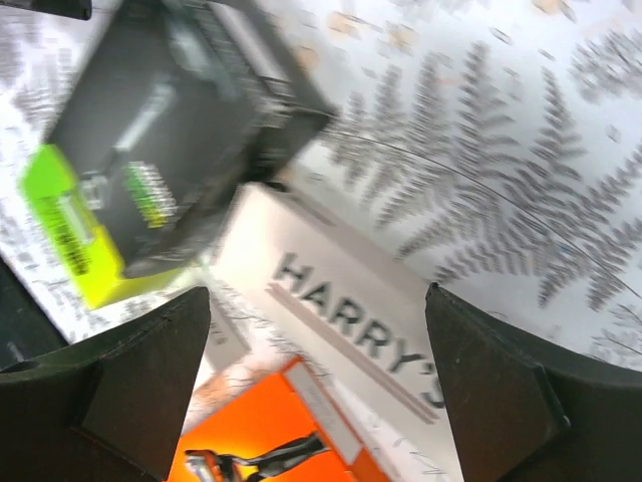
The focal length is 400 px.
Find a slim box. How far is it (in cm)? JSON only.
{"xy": [193, 102], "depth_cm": 17.1}
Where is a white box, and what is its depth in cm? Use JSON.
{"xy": [348, 303], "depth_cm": 17.7}
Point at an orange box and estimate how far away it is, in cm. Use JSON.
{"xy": [282, 432], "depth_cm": 22.6}
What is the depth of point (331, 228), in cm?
18.9
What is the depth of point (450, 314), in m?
0.122
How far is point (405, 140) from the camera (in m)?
0.185
